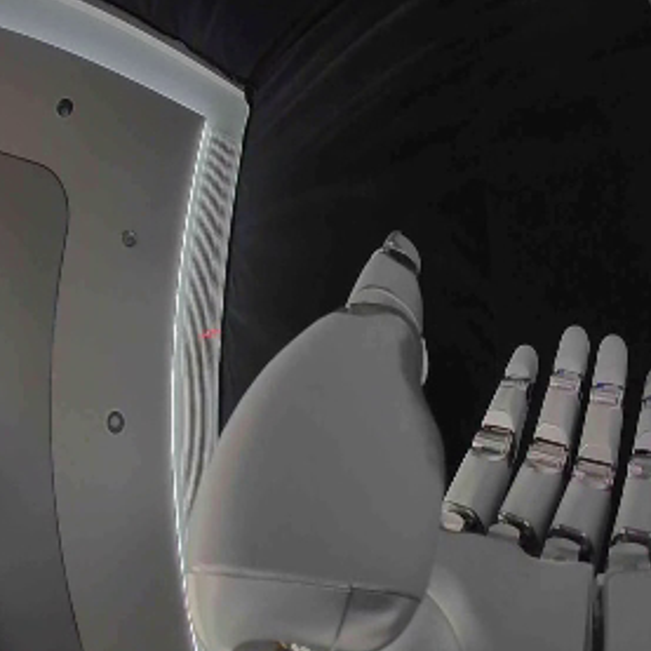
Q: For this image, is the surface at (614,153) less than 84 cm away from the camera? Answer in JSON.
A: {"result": true}
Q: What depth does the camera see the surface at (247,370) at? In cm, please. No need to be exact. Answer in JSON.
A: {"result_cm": 125}
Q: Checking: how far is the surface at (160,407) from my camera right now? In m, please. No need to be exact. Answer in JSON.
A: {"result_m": 1.35}
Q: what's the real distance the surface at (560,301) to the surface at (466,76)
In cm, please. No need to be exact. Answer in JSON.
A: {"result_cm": 52}
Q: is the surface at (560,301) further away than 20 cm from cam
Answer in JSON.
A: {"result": true}
